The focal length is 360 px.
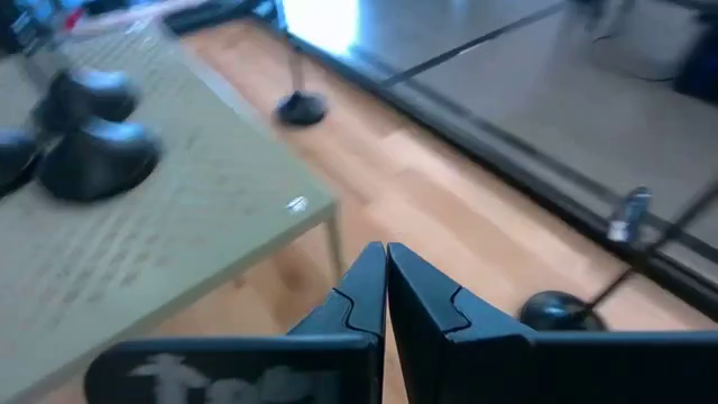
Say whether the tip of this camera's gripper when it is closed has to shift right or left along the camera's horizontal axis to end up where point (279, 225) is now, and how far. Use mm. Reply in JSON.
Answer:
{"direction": "left", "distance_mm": 51}

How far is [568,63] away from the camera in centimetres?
226.1

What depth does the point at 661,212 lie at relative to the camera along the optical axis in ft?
4.832

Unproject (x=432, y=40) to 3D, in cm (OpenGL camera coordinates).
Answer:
(51.9, 108.5, -249.2)

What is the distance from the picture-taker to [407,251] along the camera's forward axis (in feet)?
0.319

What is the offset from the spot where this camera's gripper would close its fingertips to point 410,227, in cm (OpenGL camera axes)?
(4.2, -0.9, -25.4)

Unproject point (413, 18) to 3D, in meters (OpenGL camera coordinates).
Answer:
(0.426, 1.358, -2.731)

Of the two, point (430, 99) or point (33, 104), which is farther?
point (430, 99)

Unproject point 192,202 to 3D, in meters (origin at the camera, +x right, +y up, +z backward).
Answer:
(-0.092, -0.002, -0.205)

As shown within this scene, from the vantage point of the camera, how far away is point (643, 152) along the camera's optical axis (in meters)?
1.713

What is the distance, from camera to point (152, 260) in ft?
0.589

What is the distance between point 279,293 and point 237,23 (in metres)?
0.580

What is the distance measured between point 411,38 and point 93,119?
2576 millimetres

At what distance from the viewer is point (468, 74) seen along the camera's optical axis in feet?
7.200

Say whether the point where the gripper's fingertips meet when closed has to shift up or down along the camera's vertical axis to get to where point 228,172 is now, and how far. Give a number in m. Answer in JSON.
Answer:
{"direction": "up", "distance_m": 0.035}

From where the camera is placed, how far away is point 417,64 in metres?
2.286

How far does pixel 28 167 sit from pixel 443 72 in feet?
7.418

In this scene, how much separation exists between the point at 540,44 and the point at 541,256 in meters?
2.590

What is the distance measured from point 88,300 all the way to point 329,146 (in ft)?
1.034

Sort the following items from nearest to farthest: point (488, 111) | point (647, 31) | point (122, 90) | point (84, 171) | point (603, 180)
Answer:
1. point (84, 171)
2. point (122, 90)
3. point (603, 180)
4. point (488, 111)
5. point (647, 31)

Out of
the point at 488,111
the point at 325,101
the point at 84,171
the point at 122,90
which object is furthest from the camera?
the point at 488,111

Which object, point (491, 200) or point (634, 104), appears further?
point (634, 104)

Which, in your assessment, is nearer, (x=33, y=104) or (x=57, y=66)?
(x=33, y=104)

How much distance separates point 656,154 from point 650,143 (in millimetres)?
78

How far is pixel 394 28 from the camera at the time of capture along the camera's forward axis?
2621 mm

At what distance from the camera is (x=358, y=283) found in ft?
0.253

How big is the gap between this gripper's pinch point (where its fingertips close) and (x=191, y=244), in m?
0.122
